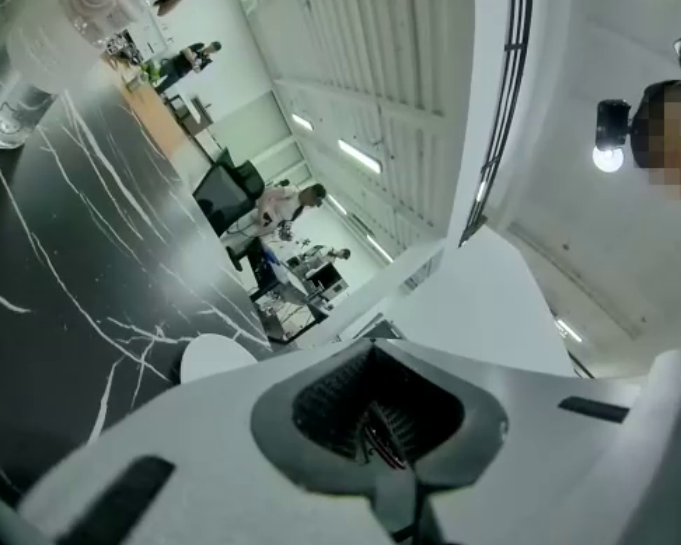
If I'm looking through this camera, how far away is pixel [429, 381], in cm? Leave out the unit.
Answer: 6.9
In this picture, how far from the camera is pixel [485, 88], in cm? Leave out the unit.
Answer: 96.5
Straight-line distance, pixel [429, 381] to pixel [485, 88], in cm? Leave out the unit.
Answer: 192.3
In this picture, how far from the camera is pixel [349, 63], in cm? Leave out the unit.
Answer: 175.3
